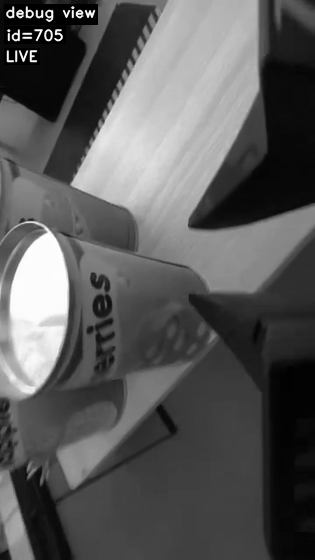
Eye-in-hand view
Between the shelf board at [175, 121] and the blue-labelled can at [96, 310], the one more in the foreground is the blue-labelled can.
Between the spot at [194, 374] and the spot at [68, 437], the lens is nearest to the spot at [68, 437].
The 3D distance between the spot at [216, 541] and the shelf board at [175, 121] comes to 424 mm.
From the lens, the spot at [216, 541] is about 312 mm away.
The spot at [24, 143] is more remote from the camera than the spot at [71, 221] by 2307 mm.
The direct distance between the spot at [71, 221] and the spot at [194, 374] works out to 255 mm.
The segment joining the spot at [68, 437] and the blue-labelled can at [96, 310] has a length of 112 mm.
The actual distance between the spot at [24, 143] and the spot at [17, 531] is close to 2715 mm.
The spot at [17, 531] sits 510 mm from the camera.
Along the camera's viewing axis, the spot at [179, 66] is 212 mm out.
